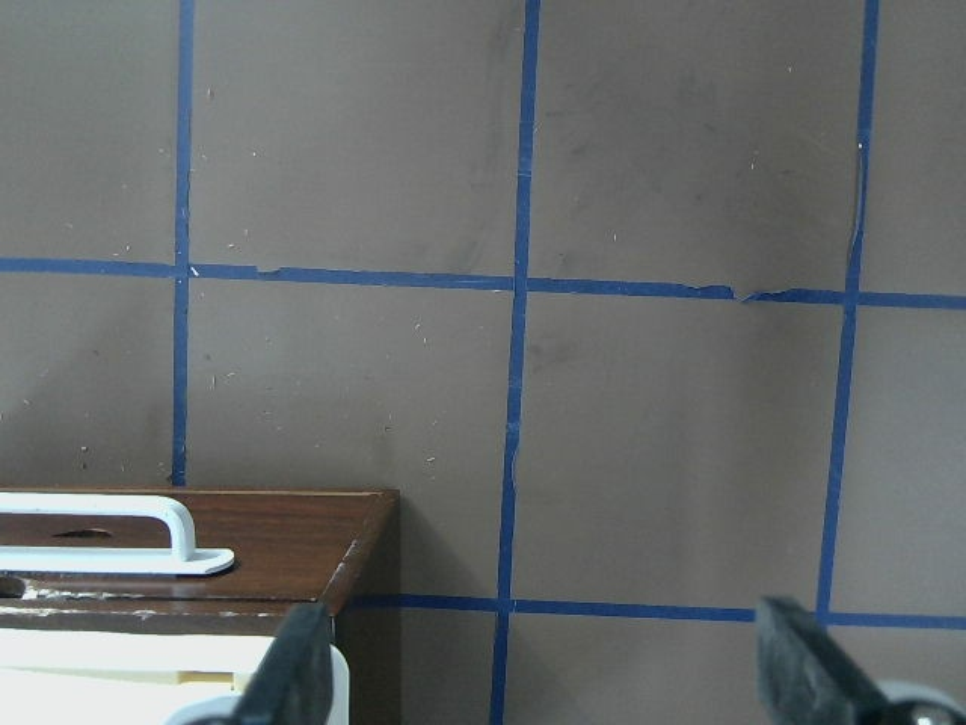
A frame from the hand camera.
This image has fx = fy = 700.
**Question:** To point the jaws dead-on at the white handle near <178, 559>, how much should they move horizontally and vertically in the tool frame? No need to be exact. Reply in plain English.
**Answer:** Aligning the claw with the white handle near <178, 559> in the gripper's frame takes 18 cm to the left and 7 cm down.

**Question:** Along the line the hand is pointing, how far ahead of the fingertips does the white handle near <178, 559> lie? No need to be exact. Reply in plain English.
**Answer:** 22 cm or so.

